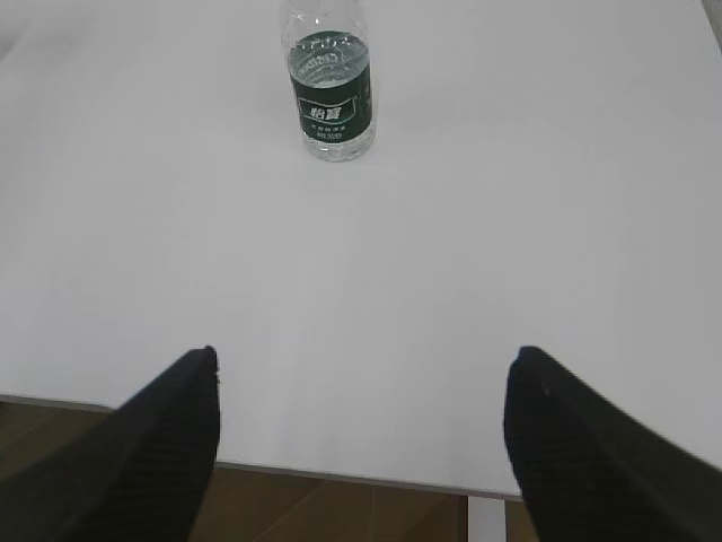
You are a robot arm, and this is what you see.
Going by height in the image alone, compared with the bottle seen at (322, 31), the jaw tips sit lower.
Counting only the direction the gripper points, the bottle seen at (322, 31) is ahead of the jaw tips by 0.28 m.
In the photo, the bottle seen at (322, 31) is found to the left of the gripper.
